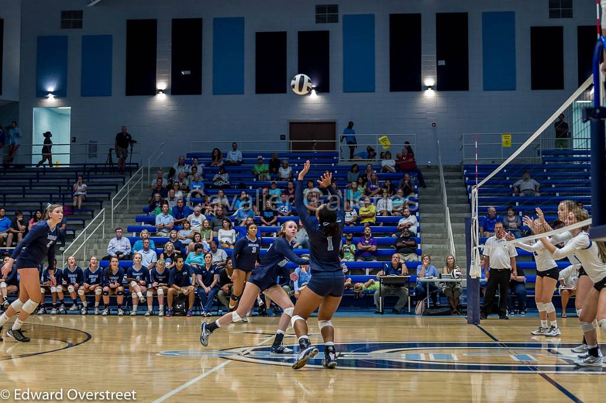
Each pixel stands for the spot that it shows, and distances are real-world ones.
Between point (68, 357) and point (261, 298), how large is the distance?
298 inches

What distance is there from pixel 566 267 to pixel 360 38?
12.5 m

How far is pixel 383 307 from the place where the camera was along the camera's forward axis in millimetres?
16016

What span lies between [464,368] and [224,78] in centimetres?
2018

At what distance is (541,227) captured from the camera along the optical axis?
35.6ft

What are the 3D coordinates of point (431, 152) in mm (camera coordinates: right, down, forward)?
(4730, -1802, 24766)

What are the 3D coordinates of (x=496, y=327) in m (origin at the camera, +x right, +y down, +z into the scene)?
(3.62, 2.35, 12.54)

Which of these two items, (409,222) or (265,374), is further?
(409,222)

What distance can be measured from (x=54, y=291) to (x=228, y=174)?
797 cm

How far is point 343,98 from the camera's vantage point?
25234 millimetres

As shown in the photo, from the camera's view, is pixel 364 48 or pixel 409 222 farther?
pixel 364 48

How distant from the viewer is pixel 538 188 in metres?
18.8

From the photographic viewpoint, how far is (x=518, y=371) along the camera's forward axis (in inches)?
281

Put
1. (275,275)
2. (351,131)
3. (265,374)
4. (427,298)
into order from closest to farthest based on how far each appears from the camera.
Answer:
(265,374) < (275,275) < (427,298) < (351,131)

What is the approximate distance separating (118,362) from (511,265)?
9.88m

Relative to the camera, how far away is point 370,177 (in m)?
20.8

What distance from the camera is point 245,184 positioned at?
21812 millimetres

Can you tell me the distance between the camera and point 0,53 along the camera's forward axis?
2630cm

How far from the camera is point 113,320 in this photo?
1405 cm

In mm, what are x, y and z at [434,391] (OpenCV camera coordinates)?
(1164, 1689, 5957)

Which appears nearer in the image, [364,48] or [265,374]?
[265,374]

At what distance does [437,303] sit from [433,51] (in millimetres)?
11786

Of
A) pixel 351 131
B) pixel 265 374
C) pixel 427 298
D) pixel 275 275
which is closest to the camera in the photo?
pixel 265 374
